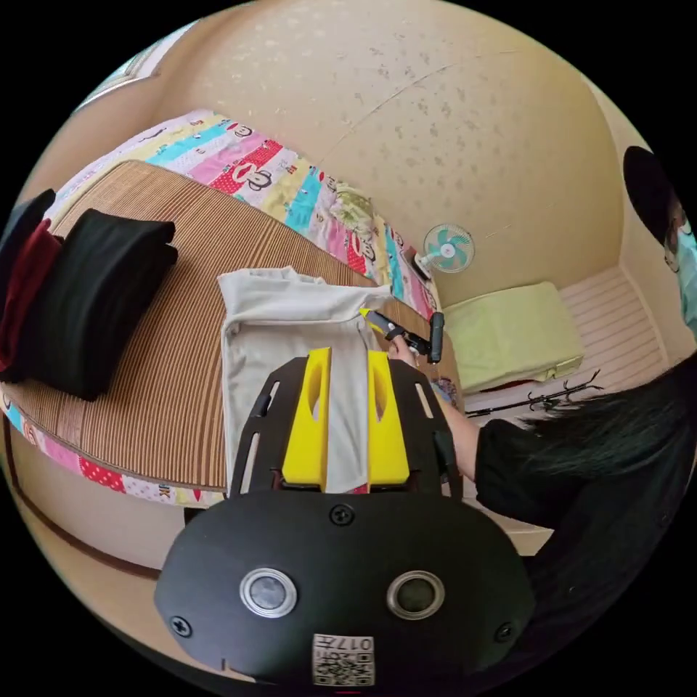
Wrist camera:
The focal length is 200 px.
In three-dimensional space, how far apart are pixel x=361, y=394 and pixel x=335, y=410? Measure in cm. Between pixel x=361, y=394 and pixel x=335, y=410, the distance is 11.3 centimeters.
Please report the distance between the lens and pixel x=361, y=394. Measure in cm. Seen from the camera, pixel x=361, y=394 lies at a depth of 63.4 centimeters.
i need the depth for pixel x=335, y=410
Measure in cm. Judging by eye, pixel x=335, y=410 is 55.2 centimeters from the camera.
